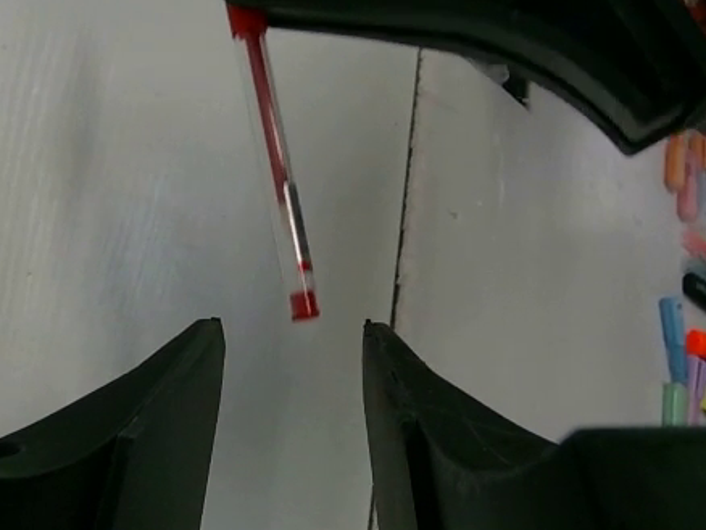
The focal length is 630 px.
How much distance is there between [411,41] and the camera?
16.7cm

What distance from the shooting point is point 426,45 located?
16.6cm

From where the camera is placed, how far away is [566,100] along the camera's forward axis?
0.160 meters

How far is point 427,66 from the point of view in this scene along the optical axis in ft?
1.445

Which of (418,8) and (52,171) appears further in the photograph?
(52,171)

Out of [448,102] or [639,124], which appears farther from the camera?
[448,102]

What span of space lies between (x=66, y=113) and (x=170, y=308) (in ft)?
0.321

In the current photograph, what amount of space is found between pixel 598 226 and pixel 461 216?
200 millimetres

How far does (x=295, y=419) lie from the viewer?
0.332m

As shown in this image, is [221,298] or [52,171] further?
[221,298]

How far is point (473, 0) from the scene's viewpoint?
0.450ft

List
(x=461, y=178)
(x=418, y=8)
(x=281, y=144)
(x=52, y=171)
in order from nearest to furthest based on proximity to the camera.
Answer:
1. (x=418, y=8)
2. (x=281, y=144)
3. (x=52, y=171)
4. (x=461, y=178)

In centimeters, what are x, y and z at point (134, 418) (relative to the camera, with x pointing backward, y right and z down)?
(-8.6, -3.0, 2.1)

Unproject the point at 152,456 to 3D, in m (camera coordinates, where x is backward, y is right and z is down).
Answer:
(-0.082, -0.027, 0.025)

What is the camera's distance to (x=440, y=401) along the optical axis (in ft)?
0.316

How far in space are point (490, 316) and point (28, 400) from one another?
308 millimetres

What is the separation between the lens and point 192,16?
0.317 metres

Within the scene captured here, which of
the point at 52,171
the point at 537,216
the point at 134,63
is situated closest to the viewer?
the point at 52,171

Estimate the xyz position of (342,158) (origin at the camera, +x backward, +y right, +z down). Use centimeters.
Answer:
(-37.8, -0.7, -6.4)

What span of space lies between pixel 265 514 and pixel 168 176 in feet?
0.568

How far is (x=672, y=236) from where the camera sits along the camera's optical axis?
0.694 metres

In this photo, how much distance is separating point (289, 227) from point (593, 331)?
441 millimetres

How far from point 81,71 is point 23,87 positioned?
0.028 m
